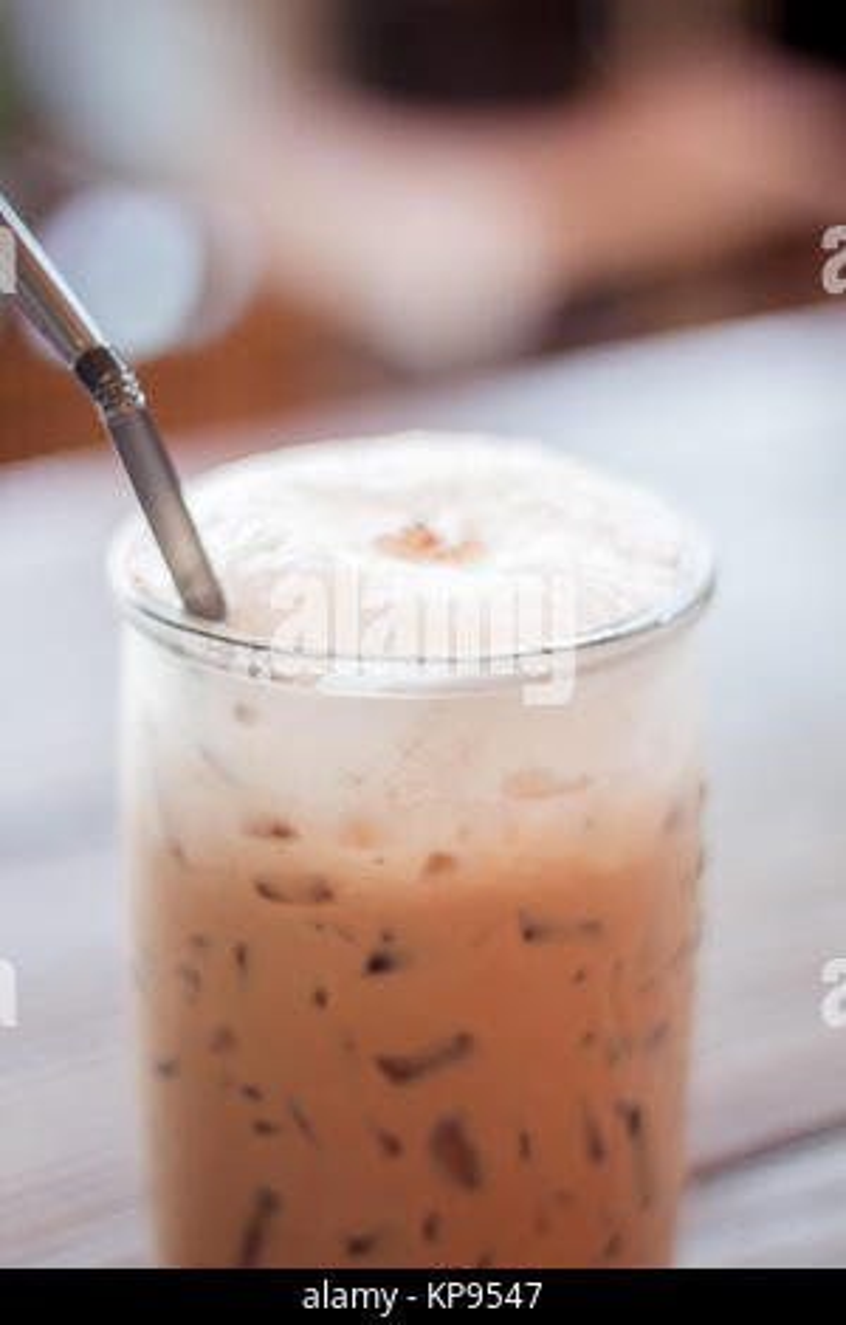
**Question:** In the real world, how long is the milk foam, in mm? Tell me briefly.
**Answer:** 75 millimeters end to end.

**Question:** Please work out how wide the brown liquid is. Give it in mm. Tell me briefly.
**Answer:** Roughly 73 millimeters.

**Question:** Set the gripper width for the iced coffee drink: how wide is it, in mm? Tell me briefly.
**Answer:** The iced coffee drink: about 76 millimeters.

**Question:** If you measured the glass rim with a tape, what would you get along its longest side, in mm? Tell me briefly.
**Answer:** Around 77 millimeters, longest side.

